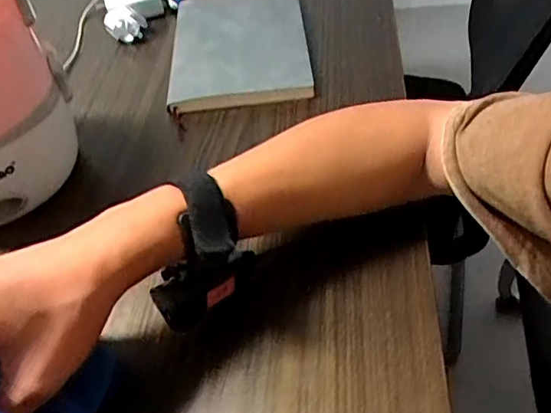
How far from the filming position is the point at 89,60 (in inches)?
24.90

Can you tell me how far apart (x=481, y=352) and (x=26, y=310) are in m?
1.291

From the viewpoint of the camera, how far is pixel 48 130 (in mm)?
448

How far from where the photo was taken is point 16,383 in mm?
260

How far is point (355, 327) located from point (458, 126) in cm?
14.5

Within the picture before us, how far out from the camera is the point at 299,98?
523mm

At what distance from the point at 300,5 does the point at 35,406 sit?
511mm

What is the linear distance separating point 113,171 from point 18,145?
0.330ft

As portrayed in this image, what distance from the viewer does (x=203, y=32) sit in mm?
605

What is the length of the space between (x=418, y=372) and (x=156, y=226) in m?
0.181

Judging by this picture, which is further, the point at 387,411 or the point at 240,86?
the point at 240,86

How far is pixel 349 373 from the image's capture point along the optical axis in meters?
0.328

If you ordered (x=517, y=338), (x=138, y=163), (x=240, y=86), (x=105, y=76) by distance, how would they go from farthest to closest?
(x=517, y=338)
(x=105, y=76)
(x=240, y=86)
(x=138, y=163)

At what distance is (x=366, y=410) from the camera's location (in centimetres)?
31.3

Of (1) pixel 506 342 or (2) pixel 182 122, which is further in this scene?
(1) pixel 506 342

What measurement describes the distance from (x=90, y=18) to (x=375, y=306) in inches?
20.07

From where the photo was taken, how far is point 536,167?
0.281 metres

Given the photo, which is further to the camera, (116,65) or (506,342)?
(506,342)

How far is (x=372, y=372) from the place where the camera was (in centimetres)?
32.8

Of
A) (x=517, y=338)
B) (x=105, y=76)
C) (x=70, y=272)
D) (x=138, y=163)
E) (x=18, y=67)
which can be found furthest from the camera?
(x=517, y=338)

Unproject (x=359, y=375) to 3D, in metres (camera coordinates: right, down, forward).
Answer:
(0.053, 0.105, 0.328)

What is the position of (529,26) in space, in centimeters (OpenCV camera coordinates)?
(27.6, -19.4, 58.2)

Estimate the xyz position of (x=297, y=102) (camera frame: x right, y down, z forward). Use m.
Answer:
(0.022, -0.100, 0.521)
